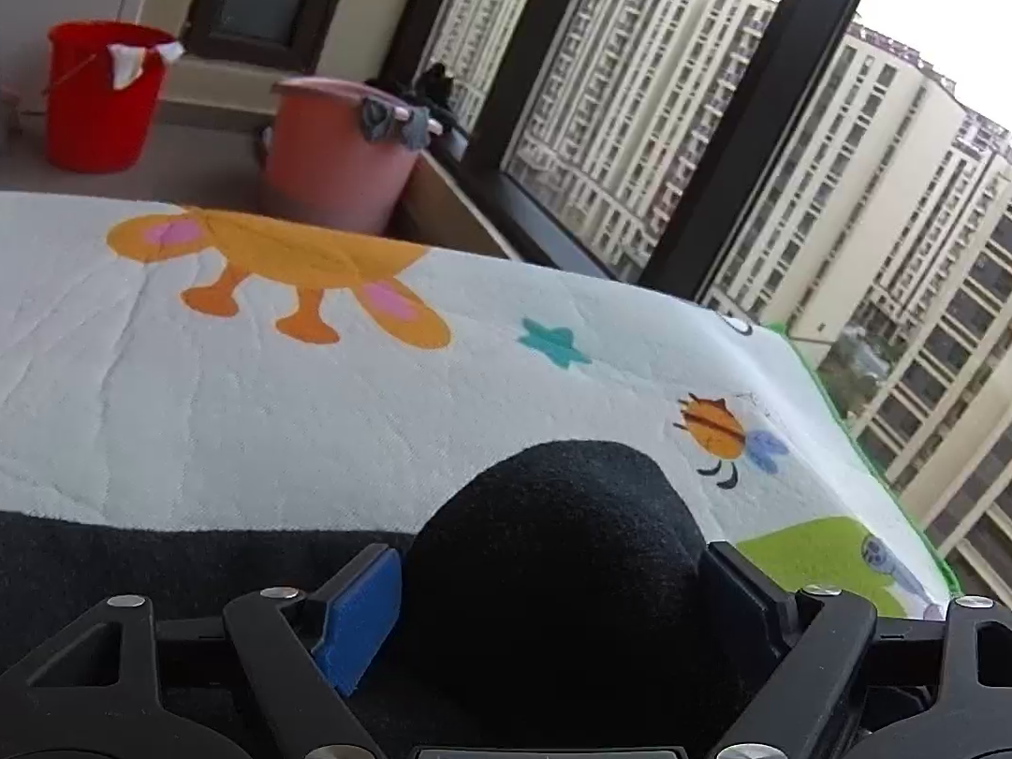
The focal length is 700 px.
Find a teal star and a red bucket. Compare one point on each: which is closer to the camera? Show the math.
Teal star: pixel (554, 343), depth ≈ 40.3 cm
Red bucket: pixel (101, 96), depth ≈ 125.7 cm
Comparison: 40.3 < 125.7
Closer: teal star
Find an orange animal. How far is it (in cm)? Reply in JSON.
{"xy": [288, 266], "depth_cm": 35.7}
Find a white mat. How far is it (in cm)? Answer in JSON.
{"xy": [27, 353], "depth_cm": 22.4}
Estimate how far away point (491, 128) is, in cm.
156.7
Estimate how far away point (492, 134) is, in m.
1.572
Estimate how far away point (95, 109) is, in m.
1.273
